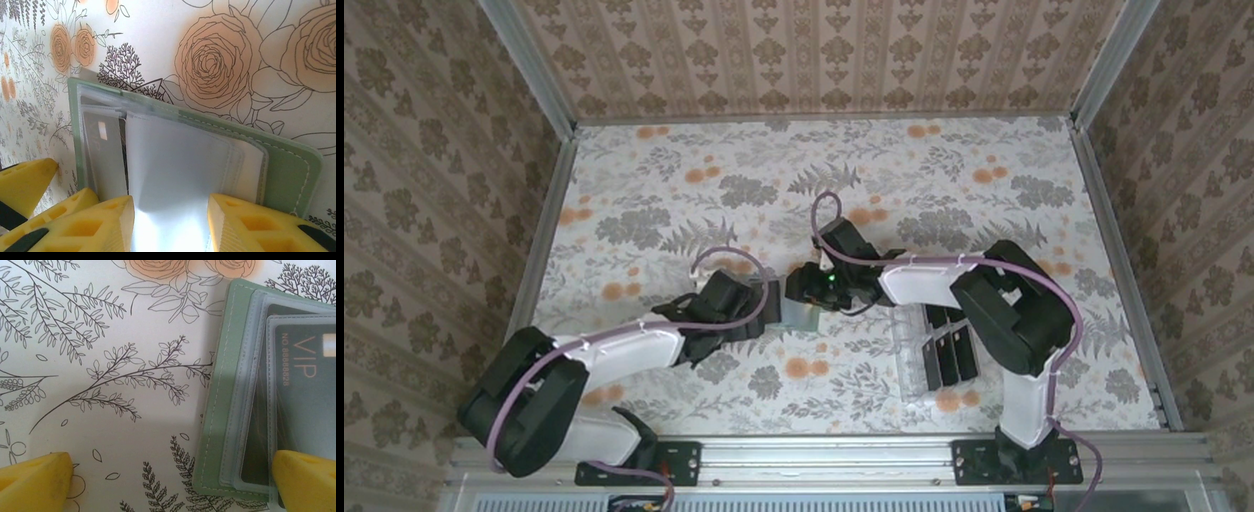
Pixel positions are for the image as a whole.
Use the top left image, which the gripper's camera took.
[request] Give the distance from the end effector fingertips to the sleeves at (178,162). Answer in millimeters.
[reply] 19 mm
